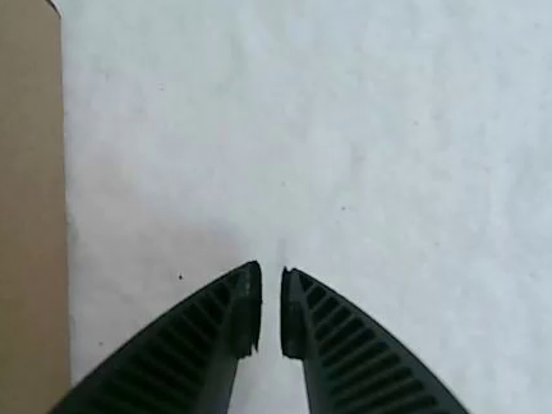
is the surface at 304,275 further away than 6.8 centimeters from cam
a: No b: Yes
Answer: b
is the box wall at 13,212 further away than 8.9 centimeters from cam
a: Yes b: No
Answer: a
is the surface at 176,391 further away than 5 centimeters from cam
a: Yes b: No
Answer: a
